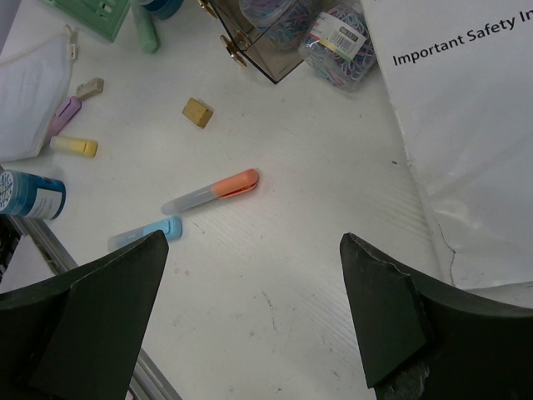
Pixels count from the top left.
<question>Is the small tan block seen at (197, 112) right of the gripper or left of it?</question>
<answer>left</answer>
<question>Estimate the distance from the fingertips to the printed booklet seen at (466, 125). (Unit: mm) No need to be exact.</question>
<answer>~170 mm</answer>
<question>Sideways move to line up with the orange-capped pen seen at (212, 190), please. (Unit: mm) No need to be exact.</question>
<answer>49 mm left</answer>
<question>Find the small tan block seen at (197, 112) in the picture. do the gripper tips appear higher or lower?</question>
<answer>lower</answer>
